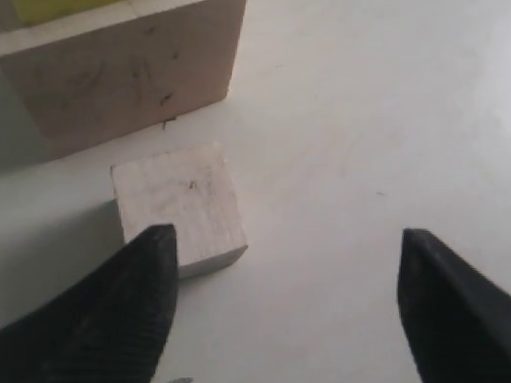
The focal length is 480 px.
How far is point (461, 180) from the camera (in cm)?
23.5
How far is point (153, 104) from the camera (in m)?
0.197
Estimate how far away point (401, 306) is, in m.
0.117
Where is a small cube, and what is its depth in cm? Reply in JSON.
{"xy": [183, 189], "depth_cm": 16.5}
